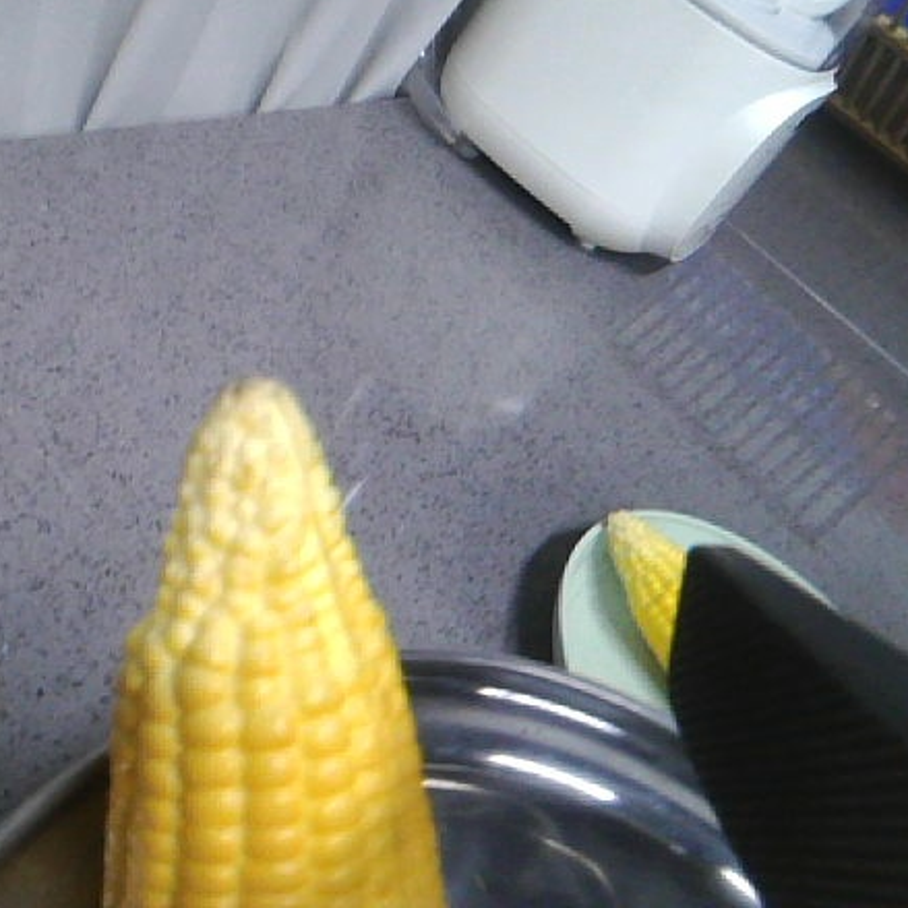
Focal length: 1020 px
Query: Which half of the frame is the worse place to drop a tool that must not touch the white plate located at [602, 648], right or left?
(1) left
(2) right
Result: (2)
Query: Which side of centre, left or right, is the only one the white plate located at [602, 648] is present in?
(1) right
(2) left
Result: (1)
